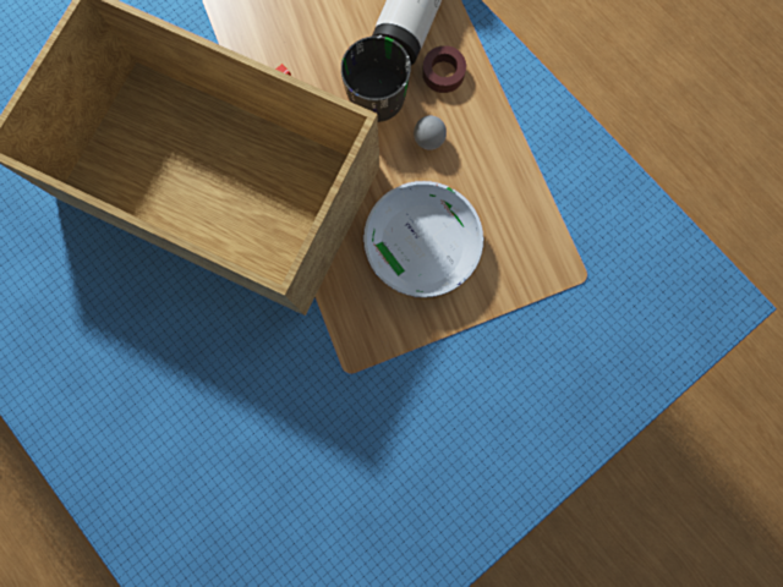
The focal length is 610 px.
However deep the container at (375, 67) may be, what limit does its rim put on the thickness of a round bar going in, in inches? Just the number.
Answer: 3.0
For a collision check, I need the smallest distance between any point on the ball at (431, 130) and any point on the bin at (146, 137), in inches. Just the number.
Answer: 2.0
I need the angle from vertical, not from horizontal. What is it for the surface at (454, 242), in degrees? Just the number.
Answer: 90
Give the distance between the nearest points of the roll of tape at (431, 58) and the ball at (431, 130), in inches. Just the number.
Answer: 1.7
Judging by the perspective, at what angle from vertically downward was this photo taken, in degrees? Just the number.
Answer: 10
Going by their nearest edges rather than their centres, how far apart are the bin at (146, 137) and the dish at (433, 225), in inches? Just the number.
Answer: 0.8
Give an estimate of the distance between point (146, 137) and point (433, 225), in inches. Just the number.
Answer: 14.5
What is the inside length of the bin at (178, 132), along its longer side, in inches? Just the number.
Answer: 12.9
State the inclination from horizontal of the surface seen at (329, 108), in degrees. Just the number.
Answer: 90
